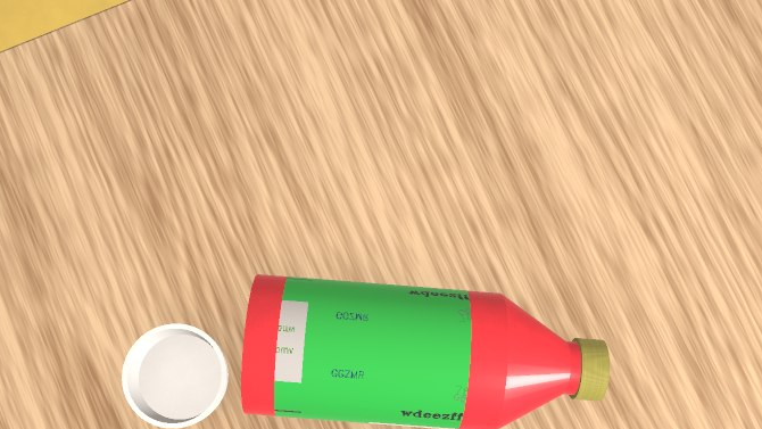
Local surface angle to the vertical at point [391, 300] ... 46°
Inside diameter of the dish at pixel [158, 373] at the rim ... 0.047m
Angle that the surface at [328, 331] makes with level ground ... 10°
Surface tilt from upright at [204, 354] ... 90°
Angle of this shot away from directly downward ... 13°
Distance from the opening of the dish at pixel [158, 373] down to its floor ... 0.017m
